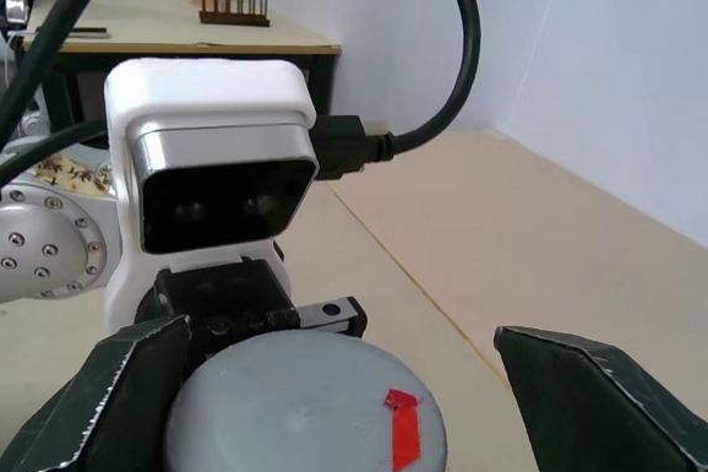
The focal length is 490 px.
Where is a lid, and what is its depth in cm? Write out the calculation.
Pixel: (298, 440)
Endpoints: (170, 417), (445, 462)
Size in pixels = sqrt((445 - 170)**2 + (462 - 417)**2) = 279 px
Physical size ~ 4.5 cm
Distance = focal length * physical size / size in pixels = 490 * 4.5 / 279 = 7.9 cm
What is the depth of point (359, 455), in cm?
7.7
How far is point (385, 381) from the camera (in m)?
0.09
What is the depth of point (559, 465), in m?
0.08
